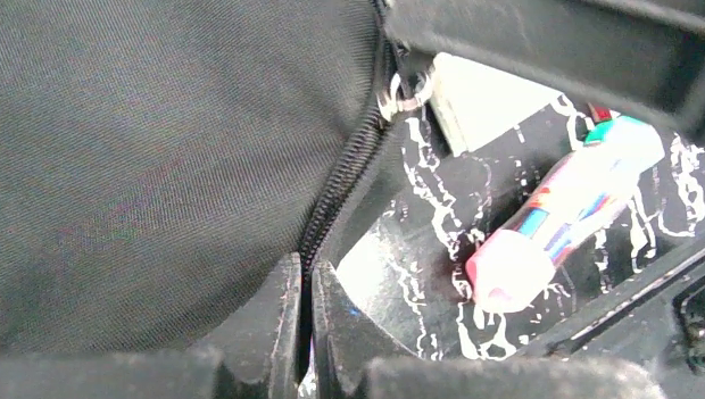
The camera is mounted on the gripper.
- Depth of the fabric at (90,127) from the viewer? Reply in plain English.
- The depth is 19.7 cm.
- depth of the surface at (242,356)
Reply in plain English.
- 7.5 cm or so.
